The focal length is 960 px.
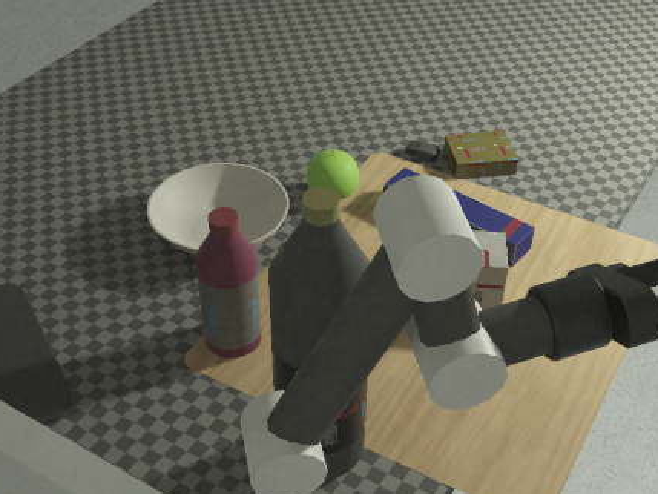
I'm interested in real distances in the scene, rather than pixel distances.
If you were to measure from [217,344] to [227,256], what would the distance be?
0.122 m

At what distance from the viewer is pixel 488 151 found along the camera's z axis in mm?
1302

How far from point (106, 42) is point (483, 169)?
26.41 inches

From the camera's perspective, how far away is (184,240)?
3.904 ft

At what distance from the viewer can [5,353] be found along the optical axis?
3.412ft

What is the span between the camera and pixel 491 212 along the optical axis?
46.80 inches

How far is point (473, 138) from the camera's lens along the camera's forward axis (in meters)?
1.324

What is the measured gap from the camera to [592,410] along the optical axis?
99.6 centimetres

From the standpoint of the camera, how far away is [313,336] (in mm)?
800

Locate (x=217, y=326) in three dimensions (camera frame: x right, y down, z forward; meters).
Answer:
(-0.118, 0.084, 1.020)

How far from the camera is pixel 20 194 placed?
1.266m

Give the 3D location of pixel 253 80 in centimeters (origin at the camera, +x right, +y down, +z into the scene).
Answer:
(-11.5, -25.6, 148.5)

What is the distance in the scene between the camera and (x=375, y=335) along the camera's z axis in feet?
2.249

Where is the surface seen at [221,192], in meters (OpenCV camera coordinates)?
(-0.139, -0.070, 1.249)
